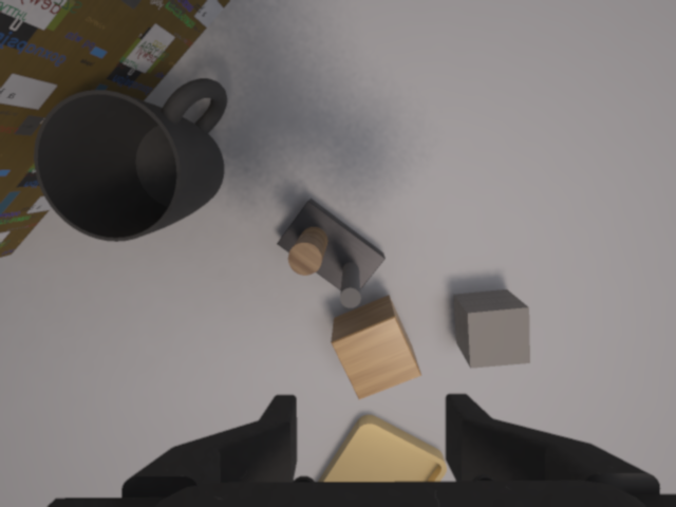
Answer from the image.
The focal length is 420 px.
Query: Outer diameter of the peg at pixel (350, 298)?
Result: approximately 1 centimetre
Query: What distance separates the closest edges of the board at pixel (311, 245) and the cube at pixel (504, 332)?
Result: approximately 6 centimetres
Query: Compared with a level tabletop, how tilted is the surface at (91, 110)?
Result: approximately 89°
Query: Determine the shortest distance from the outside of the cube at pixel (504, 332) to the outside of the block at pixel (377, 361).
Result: approximately 3 centimetres
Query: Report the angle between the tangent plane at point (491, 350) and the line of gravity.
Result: approximately 90°
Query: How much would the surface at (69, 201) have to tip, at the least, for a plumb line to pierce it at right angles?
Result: approximately 89°
